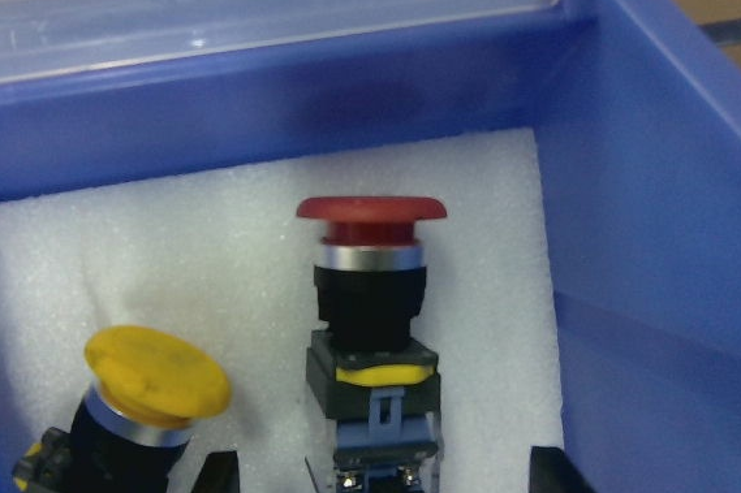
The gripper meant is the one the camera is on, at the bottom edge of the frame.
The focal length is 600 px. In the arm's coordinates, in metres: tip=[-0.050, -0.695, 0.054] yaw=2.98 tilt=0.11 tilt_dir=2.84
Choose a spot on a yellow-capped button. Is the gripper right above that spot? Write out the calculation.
Yellow-capped button: at (162, 380)
Going straight down, the gripper lands at: (381, 474)
Gap right in the picture ≈ -0.055 m
Gap up in the picture ≈ 0.028 m
Picture right, in the arm's axes = (cos(yaw), sin(yaw)) = (cos(2.98), sin(2.98)) = (-0.987, 0.161)
Picture up, in the arm's axes = (-sin(yaw), cos(yaw)) = (-0.161, -0.987)
Move = gap right × picture right + gap up × picture up = -0.055 × (-0.987, 0.161) + 0.028 × (-0.161, -0.987) = (0.050, -0.036) m
New position = tip + move = (-0.050, -0.695) + (0.050, -0.036) = (0.000, -0.731) m
Length of the move = √(0.050² + (-0.036)²) = 0.062 m
Lined up (within 0.02 m)? 0.062 ≥ 0.02, so no
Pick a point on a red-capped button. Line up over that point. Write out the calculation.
Red-capped button: at (361, 220)
Going straight down, the gripper lands at: (381, 474)
Gap right in the picture ≈ -0.005 m
Gap up in the picture ≈ 0.068 m
Picture right, in the arm's axes = (cos(yaw), sin(yaw)) = (cos(2.98), sin(2.98)) = (-0.987, 0.161)
Picture up, in the arm's axes = (-sin(yaw), cos(yaw)) = (-0.161, -0.987)
Move = gap right × picture right + gap up × picture up = -0.005 × (-0.987, 0.161) + 0.068 × (-0.161, -0.987) = (-0.006, -0.068) m
New position = tip + move = (-0.050, -0.695) + (-0.006, -0.068) = (-0.056, -0.763) m
Length of the move = √((-0.006)² + (-0.068)²) = 0.068 m
Lined up before the move (within 0.02 m)? 0.068 ≥ 0.02, so no
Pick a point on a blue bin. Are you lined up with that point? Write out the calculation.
Blue bin: at (274, 55)
Going straight down, the gripper lands at: (381, 474)
Gap right in the picture ≈ -0.026 m
Gap up in the picture ≈ 0.105 m
Picture right, in the arm's axes = (cos(yaw), sin(yaw)) = (cos(2.98), sin(2.98)) = (-0.987, 0.161)
Picture up, in the arm's axes = (-sin(yaw), cos(yaw)) = (-0.161, -0.987)
Move = gap right × picture right + gap up × picture up = -0.026 × (-0.987, 0.161) + 0.105 × (-0.161, -0.987) = (0.009, -0.108) m
New position = tip + move = (-0.050, -0.695) + (0.009, -0.108) = (-0.041, -0.803) m
Length of the move = √(0.009² + (-0.108)²) = 0.108 m
Lined up (within 0.02 m)? 0.108 ≥ 0.02, so no
